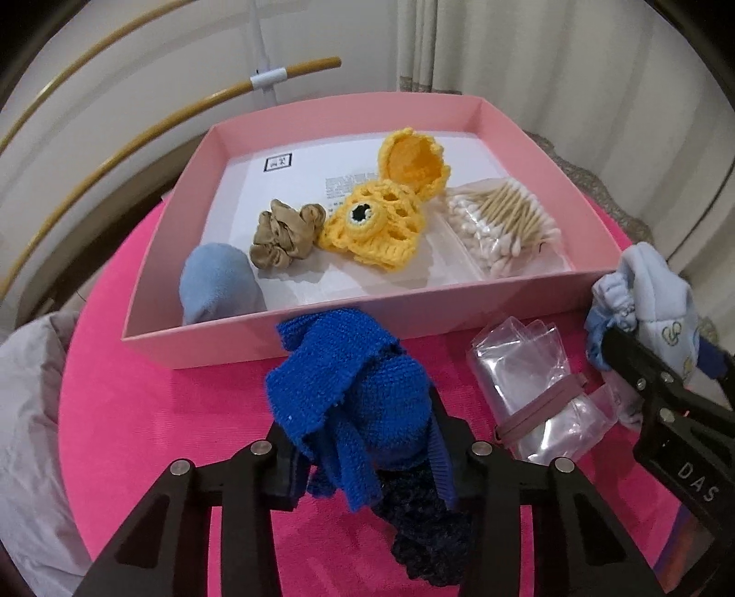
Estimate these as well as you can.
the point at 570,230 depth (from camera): 17.8 cm
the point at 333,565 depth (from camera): 10.3 cm
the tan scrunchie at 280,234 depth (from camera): 17.9 cm
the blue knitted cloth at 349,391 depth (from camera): 8.4 cm
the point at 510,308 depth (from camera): 15.0 cm
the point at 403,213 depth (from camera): 18.2 cm
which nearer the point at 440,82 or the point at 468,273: The point at 468,273
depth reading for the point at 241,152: 26.5 cm
